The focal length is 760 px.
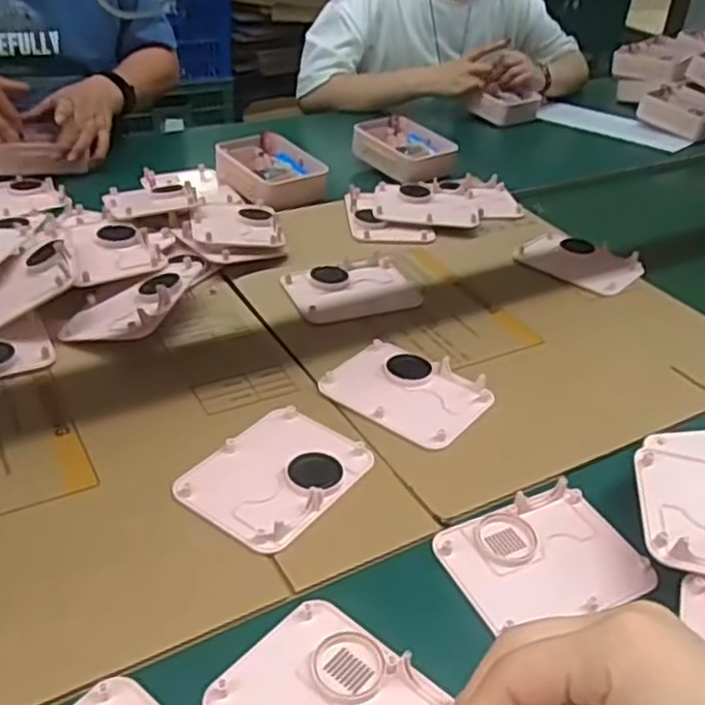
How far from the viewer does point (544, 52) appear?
1523 mm

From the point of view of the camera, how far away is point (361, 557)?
0.492m

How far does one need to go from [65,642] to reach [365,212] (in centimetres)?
60.2

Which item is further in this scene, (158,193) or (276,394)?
(158,193)

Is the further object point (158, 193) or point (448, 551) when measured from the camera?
point (158, 193)

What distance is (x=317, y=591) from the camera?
0.465 metres

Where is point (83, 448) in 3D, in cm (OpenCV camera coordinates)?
(-19.8, 7.0, 55.7)

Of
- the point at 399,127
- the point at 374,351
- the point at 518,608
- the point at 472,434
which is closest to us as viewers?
the point at 518,608

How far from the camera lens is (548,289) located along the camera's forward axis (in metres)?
0.802

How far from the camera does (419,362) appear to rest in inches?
25.87

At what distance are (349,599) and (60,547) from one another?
18.9 cm

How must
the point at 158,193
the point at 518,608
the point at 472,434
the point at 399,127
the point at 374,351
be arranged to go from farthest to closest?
the point at 399,127, the point at 158,193, the point at 374,351, the point at 472,434, the point at 518,608

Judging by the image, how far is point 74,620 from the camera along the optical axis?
1.464 ft

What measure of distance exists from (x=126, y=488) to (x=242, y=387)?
14.1cm

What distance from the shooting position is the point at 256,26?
2530 millimetres

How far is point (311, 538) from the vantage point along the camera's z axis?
0.499 metres

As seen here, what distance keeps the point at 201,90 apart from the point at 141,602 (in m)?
2.457

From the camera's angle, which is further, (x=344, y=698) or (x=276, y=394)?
(x=276, y=394)

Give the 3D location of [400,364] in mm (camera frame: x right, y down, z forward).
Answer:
(42, 10, 655)

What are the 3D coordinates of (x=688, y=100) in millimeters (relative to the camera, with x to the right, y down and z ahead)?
(584, -437, 1310)

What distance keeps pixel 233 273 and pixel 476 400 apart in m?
0.304

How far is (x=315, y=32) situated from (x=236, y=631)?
3.859 ft

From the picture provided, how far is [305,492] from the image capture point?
0.521m
